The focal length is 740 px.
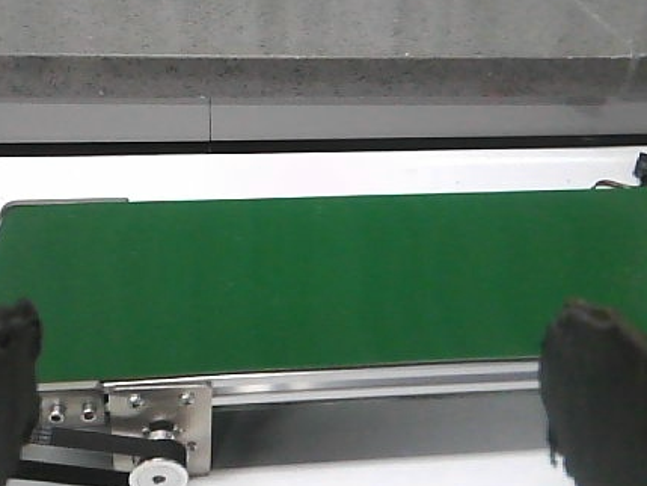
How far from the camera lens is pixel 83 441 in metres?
0.345

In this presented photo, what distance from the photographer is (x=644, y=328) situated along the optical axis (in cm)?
40.8

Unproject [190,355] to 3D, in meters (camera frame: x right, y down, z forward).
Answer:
(-0.066, 0.055, 0.371)

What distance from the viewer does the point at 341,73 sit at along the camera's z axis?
0.623m

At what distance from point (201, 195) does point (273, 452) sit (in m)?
0.256

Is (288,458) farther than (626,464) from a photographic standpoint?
Yes

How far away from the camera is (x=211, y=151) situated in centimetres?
66.7

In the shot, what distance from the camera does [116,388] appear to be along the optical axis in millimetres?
354

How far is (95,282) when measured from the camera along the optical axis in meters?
0.410

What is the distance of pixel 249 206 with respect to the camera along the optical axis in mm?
478

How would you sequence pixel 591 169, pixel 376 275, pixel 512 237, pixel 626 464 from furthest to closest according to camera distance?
pixel 591 169 → pixel 512 237 → pixel 376 275 → pixel 626 464

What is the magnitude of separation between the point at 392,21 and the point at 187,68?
207mm

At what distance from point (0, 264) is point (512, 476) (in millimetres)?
305

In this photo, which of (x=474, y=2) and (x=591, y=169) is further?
(x=474, y=2)

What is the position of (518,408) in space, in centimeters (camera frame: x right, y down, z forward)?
(11.3, 9.6, 44.7)

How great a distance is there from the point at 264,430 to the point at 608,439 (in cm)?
35.1

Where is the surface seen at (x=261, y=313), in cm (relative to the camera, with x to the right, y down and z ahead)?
(-3.3, 3.7, 39.9)

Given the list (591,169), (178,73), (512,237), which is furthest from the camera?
(591,169)

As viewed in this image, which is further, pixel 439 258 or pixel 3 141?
pixel 3 141

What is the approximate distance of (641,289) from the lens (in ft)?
1.428

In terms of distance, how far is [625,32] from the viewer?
694 mm

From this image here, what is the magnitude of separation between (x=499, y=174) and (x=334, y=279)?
0.293 metres

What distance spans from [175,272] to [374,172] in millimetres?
274
